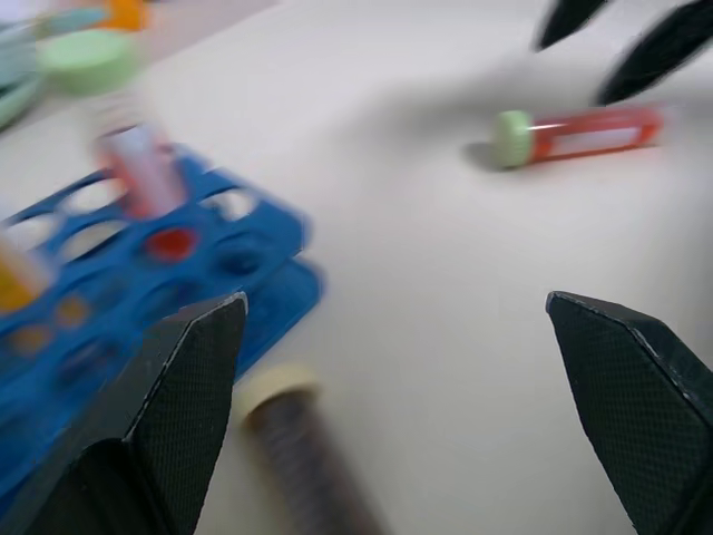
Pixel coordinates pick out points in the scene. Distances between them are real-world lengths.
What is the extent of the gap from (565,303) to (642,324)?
0.075ft

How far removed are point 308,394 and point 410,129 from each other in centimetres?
21.3

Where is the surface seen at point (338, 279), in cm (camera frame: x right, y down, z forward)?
(-1.0, 0.5, 23.1)

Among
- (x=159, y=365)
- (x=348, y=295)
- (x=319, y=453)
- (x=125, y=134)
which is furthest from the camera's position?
(x=348, y=295)

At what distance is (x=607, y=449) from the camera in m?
0.08

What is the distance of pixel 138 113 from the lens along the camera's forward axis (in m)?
0.18

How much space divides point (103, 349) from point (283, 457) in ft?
0.27

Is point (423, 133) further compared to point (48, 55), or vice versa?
point (423, 133)

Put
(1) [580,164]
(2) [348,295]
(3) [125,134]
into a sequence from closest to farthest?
1. (3) [125,134]
2. (2) [348,295]
3. (1) [580,164]

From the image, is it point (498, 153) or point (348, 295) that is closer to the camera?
point (348, 295)

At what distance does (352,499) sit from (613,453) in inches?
3.42

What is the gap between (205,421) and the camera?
0.246ft

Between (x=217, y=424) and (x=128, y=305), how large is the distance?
0.395 ft

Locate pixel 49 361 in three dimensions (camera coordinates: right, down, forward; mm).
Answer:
(-115, 35, 164)

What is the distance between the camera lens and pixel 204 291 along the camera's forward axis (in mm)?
186

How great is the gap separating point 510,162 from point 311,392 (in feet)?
0.64

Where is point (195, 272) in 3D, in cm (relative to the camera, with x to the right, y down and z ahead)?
(-6.9, 0.2, 18.9)

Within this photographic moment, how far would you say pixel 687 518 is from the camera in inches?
2.38

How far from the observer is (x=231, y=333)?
0.298 feet

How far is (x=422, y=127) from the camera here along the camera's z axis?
0.31 metres

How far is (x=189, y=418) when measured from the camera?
70mm

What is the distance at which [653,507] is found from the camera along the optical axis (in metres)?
0.07

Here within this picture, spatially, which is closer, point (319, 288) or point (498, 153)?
point (319, 288)
